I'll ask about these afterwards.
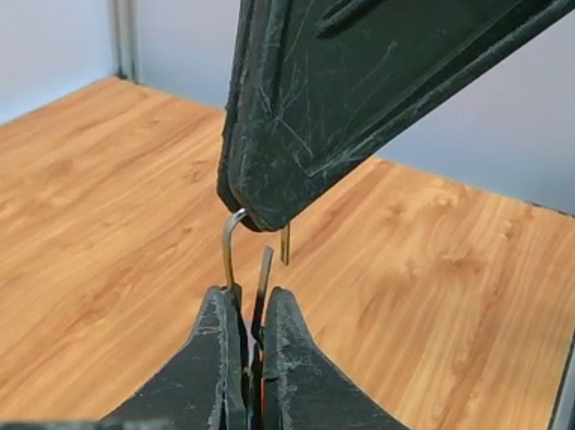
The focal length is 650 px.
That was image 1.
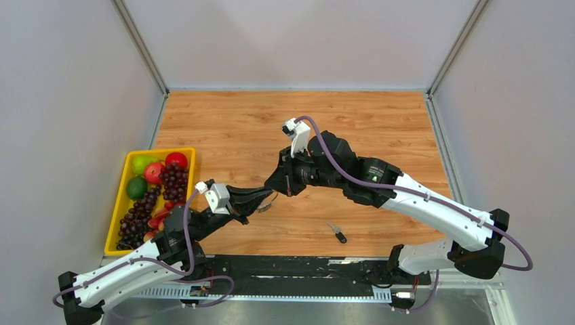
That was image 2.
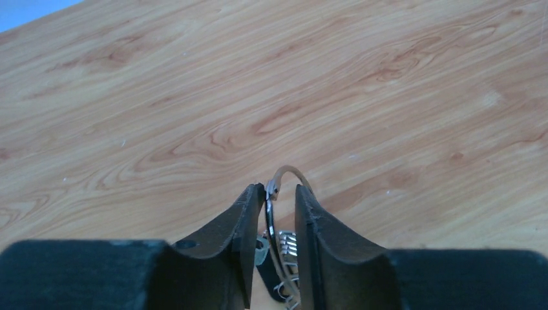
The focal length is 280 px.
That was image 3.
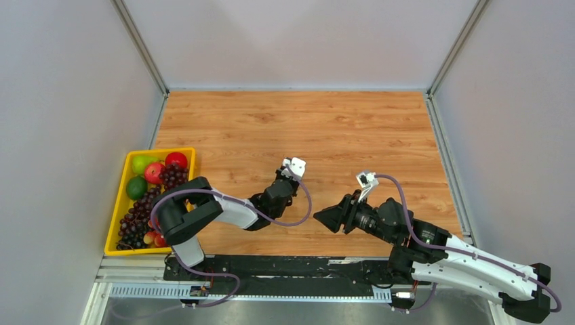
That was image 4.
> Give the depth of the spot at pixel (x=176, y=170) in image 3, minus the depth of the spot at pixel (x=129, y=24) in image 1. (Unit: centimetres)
-73.6
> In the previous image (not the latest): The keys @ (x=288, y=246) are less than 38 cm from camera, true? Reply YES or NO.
YES
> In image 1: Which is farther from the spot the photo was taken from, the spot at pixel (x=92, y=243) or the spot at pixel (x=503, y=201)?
spot at pixel (x=503, y=201)
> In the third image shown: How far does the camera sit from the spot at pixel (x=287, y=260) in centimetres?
19.6
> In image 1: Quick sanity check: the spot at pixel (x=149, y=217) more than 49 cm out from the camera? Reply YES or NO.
YES
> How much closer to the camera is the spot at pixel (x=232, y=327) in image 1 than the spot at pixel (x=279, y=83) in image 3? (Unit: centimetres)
16.7
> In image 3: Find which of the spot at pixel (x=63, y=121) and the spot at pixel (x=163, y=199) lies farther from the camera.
spot at pixel (x=63, y=121)
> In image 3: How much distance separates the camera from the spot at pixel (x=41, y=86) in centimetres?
34.1
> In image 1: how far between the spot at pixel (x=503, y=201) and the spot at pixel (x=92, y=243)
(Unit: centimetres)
45.7
